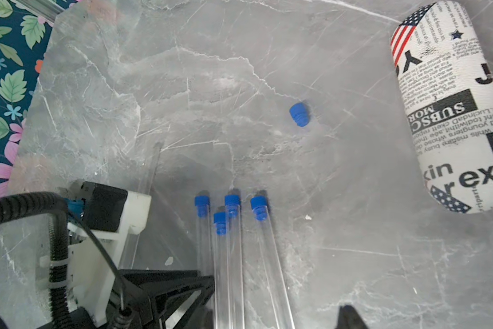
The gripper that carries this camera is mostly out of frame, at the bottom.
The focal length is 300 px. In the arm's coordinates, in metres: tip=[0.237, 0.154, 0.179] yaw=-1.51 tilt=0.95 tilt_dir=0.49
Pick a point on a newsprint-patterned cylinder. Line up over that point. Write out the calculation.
Newsprint-patterned cylinder: at (457, 104)
Where the gripper would land: (377, 296)
Offset right in the picture ≈ 0.076 m
Offset up in the picture ≈ 0.117 m
Picture right, in the arm's axes = (cos(yaw), sin(yaw)) = (cos(-1.51), sin(-1.51)) = (0.061, -0.998)
Picture up, in the arm's axes = (-sin(yaw), cos(yaw)) = (0.998, 0.061)
Move = offset right × picture right + offset up × picture up = 0.076 × (0.061, -0.998) + 0.117 × (0.998, 0.061) = (0.121, -0.069) m
Goal = tip + move = (0.237, 0.154) + (0.121, -0.069) = (0.358, 0.085) m
Length of the move = √(0.121² + (-0.069)²) = 0.139 m
Lined up to begin with (within 0.02 m)? 0.139 ≥ 0.02, so no
